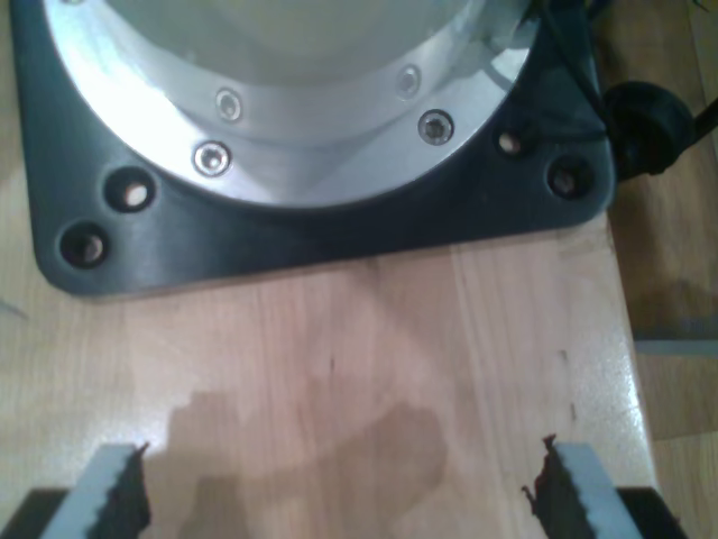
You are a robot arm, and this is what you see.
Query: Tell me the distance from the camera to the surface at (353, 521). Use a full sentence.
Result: The surface at (353, 521) has a depth from the camera of 172 millimeters.
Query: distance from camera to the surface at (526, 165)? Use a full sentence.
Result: The surface at (526, 165) lies at roughly 178 millimeters from the camera.
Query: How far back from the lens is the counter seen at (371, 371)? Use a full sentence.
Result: The distance between the lens and the counter seen at (371, 371) is 176 millimeters.
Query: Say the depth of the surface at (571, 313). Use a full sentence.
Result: In this image, the depth of the surface at (571, 313) is roughly 179 millimeters.
